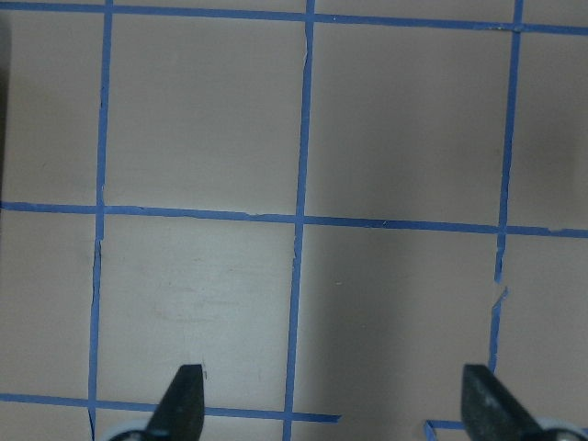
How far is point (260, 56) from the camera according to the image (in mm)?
499

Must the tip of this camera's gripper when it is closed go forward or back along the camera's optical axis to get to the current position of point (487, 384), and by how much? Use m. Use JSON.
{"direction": "back", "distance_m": 0.032}

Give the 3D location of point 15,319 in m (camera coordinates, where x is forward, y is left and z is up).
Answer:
(0.511, 0.339, -0.117)

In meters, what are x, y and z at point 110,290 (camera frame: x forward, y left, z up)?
(0.510, 0.222, -0.082)

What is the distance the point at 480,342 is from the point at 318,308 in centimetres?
19.6

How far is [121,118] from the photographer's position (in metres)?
0.503

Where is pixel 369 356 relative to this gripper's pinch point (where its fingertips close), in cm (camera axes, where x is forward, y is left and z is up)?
(34.7, -7.5, -10.2)

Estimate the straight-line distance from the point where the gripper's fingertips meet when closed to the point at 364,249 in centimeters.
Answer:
35.1

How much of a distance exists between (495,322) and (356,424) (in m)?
0.205

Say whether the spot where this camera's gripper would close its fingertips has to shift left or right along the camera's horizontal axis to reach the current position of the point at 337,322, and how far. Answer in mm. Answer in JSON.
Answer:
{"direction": "right", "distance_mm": 37}

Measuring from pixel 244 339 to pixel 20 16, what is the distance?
46.6 cm

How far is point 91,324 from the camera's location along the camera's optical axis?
511 mm

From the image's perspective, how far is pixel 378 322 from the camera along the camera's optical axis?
0.506m

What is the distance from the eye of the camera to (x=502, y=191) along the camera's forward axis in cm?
50.0

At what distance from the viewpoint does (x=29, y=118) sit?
50.5cm

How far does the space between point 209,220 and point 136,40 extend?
228 mm

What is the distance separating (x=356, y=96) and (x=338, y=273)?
209 mm

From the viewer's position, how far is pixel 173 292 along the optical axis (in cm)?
50.9

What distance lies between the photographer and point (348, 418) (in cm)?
51.0

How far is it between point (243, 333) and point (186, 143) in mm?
236

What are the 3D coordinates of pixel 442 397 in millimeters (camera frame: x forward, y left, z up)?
(508, -174, -209)

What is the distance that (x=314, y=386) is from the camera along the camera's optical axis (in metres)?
0.510
